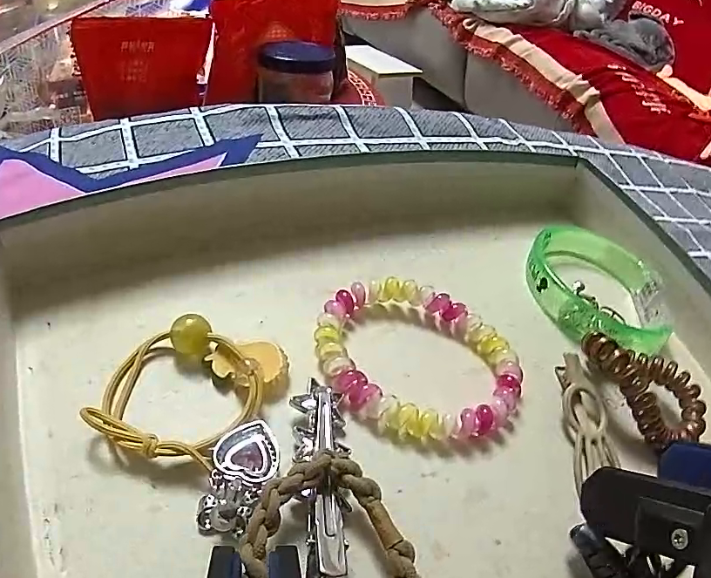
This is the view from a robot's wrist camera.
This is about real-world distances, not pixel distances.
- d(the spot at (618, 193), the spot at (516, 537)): 19.8 cm.
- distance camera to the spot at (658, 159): 42.5 cm.
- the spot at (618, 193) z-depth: 26.3 cm.
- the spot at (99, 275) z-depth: 18.6 cm.
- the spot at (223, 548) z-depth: 10.5 cm.
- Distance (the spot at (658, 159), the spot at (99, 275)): 45.6 cm.
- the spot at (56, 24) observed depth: 44.6 cm.
